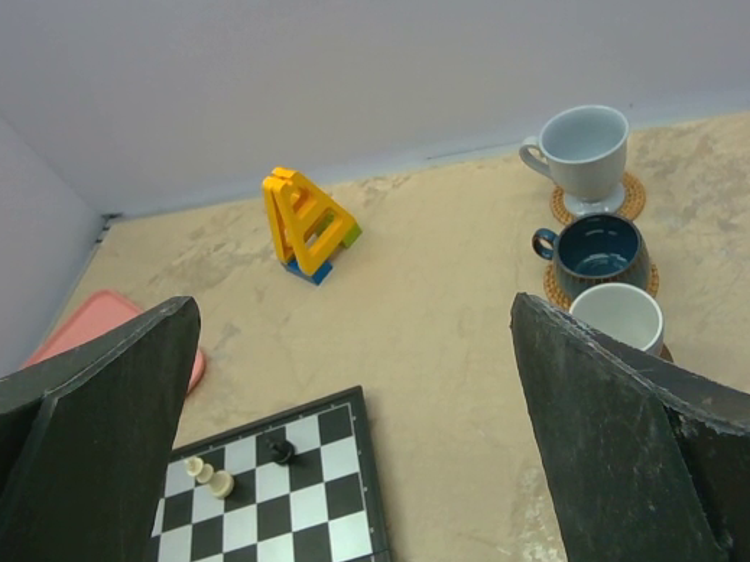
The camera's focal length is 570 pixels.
Estimate the distance from the fingertips to the chessboard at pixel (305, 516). Around 17.1 in
